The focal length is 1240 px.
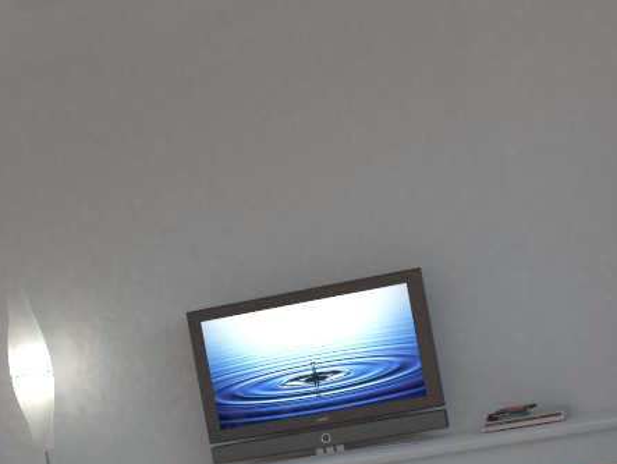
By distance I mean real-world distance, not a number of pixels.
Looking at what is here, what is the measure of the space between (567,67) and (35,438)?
362 cm

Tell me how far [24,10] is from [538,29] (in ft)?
9.95

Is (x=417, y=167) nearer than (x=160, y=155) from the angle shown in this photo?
Yes

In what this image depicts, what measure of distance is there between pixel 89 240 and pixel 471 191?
90.6 inches

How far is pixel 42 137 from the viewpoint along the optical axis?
7.55 meters

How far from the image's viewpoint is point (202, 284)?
7.21m

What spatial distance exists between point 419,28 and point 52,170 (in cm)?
235

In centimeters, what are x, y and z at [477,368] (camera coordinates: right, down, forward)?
(93, 75, 671)

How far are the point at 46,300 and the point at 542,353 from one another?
2.98m

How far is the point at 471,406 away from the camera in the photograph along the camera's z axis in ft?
22.0

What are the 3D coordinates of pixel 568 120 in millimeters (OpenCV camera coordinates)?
(1395, -596, 6609)

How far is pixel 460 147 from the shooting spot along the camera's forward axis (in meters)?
6.79

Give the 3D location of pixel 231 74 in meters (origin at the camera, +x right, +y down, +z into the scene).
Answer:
(-0.43, -0.89, 7.20)

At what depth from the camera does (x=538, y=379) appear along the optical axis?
21.7ft

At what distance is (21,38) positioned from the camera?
300 inches

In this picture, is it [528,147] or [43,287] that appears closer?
[528,147]

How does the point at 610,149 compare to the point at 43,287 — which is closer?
the point at 610,149

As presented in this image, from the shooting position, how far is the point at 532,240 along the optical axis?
6.64 meters

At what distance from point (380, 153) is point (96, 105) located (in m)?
1.75

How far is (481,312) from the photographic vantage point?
6.71 meters

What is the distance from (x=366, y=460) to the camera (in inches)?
244
